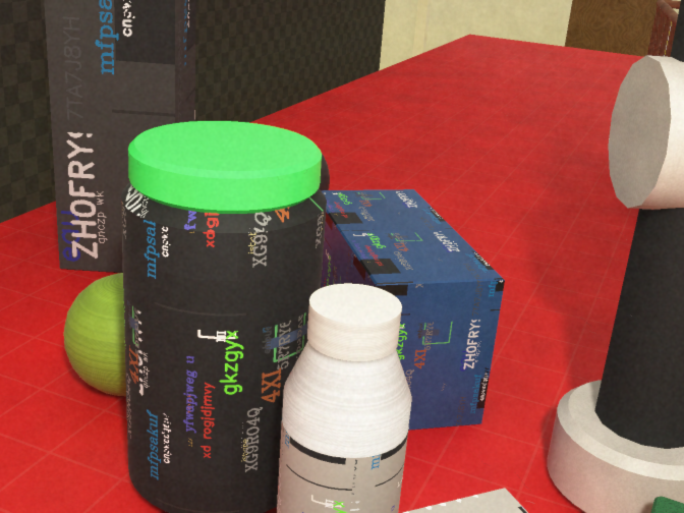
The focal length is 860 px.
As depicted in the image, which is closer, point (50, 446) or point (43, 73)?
point (50, 446)

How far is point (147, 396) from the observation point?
0.320 m

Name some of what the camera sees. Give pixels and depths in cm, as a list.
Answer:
- bottle (345,407): 27.2 cm
- jar (216,306): 29.6 cm
- box (428,291): 38.0 cm

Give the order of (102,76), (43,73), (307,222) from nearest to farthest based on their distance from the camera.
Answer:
(307,222)
(102,76)
(43,73)

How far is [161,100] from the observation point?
1.650 feet

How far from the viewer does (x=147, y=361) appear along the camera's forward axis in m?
0.314

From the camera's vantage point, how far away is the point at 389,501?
0.958ft

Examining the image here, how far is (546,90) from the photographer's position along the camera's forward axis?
1204 millimetres

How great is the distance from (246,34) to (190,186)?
39.61 inches

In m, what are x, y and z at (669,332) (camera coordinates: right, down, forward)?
(0.125, 0.029, 0.330)

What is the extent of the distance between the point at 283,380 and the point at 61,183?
0.879 ft

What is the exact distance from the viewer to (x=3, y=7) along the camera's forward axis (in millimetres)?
807

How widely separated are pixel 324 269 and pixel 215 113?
79.1 cm

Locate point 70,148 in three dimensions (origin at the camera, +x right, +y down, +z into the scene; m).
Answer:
(-0.163, -0.065, 0.514)

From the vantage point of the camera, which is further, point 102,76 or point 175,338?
point 102,76

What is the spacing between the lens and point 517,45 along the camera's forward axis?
1.575 m

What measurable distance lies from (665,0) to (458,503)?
741 mm

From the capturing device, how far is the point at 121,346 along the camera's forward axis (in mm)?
386
